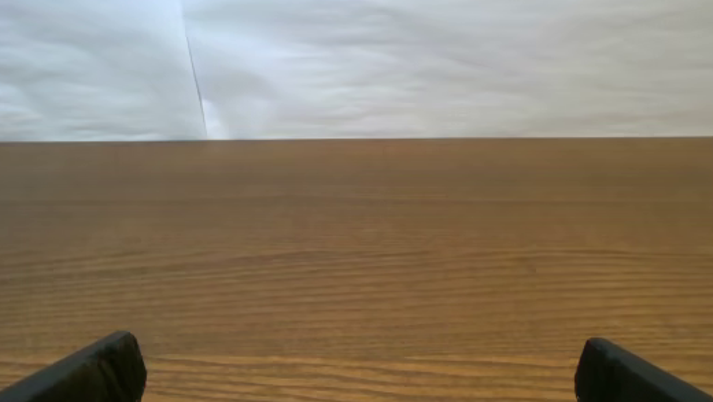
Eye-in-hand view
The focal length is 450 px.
Give me the range from the camera to the surface at column 636, row 74.
=> 0.588 m
Range to the surface at column 25, row 158?
=> 0.614 m
Is the surface at column 276, row 349 in excess of 0.2 m from the lens?
=> Yes
